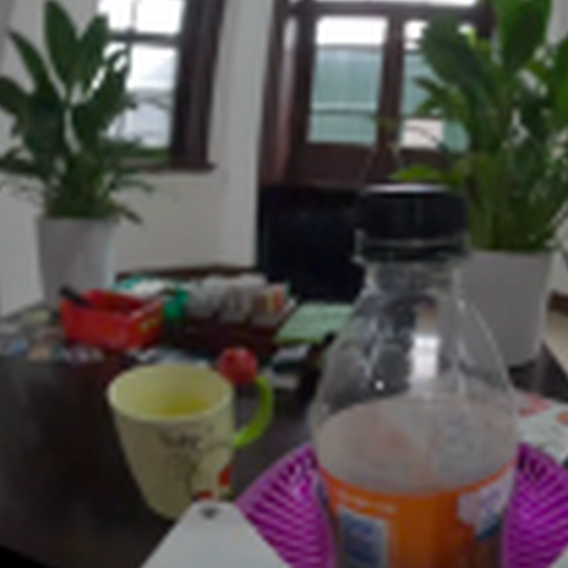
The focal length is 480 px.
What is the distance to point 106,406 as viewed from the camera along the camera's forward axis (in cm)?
48.6

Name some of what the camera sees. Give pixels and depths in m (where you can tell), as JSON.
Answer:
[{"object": "pale yellow-green mug", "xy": [172, 434], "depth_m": 0.296}, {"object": "dark door", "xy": [368, 73], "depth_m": 3.542}, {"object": "clear plastic bottle", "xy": [412, 401]}]

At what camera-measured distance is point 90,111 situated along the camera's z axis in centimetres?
67.6

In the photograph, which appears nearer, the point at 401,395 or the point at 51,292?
the point at 401,395

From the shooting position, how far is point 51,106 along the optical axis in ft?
2.312

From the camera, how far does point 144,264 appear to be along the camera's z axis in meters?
3.512

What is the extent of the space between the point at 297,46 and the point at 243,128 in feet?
2.650

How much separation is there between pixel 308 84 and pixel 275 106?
0.458 metres

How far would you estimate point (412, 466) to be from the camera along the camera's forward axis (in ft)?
0.304

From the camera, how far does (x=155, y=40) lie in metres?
3.371

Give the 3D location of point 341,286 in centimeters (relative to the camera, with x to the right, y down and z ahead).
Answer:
(13.8, 0.7, 115.8)

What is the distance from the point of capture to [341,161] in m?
3.779

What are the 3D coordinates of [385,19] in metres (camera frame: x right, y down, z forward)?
(0.714, -2.133, 3.372)

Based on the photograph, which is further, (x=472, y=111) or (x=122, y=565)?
(x=472, y=111)

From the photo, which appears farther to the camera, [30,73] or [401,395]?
[30,73]

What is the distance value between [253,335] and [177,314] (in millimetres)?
129

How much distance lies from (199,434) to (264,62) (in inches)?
139.00

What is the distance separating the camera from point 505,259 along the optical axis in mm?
553
